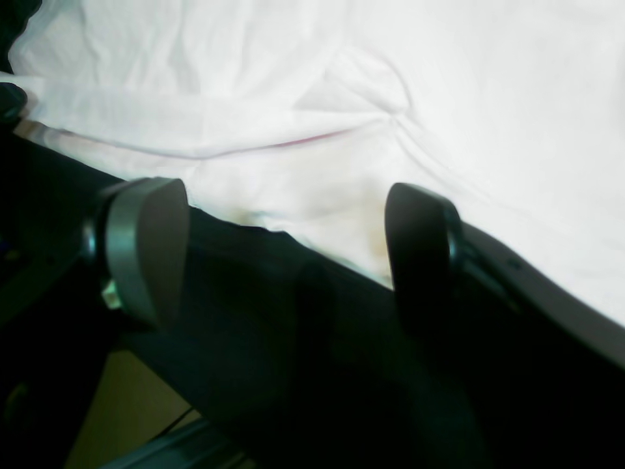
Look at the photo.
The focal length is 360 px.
(1) So how far away from us is pixel <299, 276> in this picture in cm? Return JSON.
Solution: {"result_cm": 22.2}
(2) distance from camera to pixel <115, 126> in cm? Return JSON.
Solution: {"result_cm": 31.5}
(3) What depth does the camera see pixel <334, 251> at in cm? Return JSON.
Solution: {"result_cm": 20.9}
(4) Can you tell if pixel <112, 48> is closer to the camera than pixel <20, 77>? Return JSON.
Solution: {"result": true}
(5) Is pixel <528, 227> or pixel <379, 75> the nearer one? Return JSON.
Solution: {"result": "pixel <528, 227>"}
